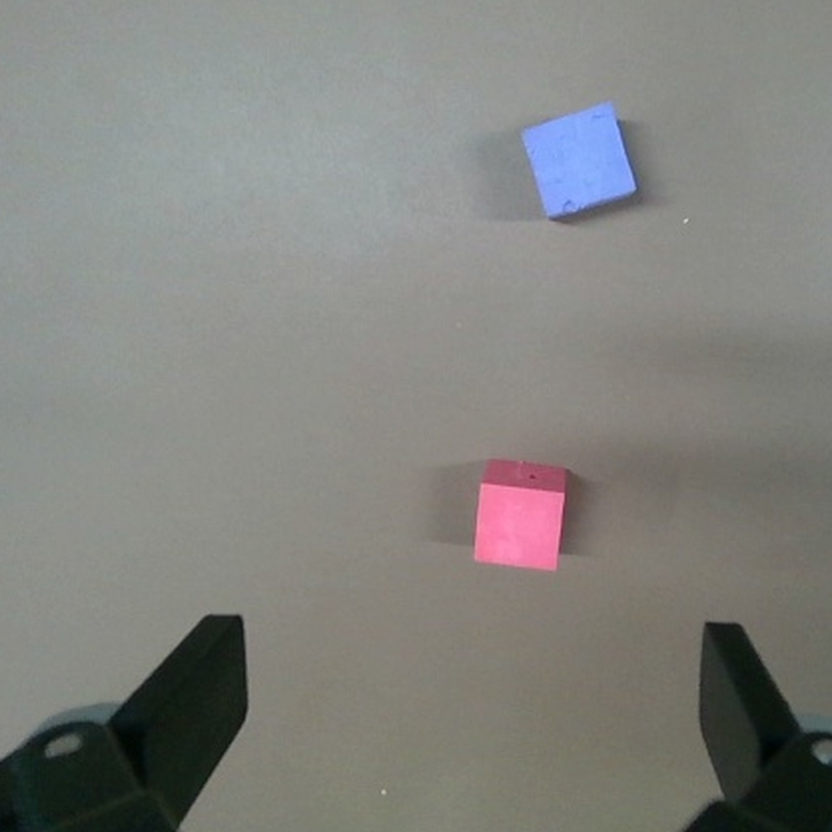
To grasp the red-pink cube at <523, 495>, the jaws have to slide right.
Only counting the approach direction, the red-pink cube at <523, 495> is forward of the fingertip plane by 374 mm.
I can touch the purple-blue cube at <577, 150> with my fingertips by moving 45 mm to the right, 176 mm up and 353 mm forward.
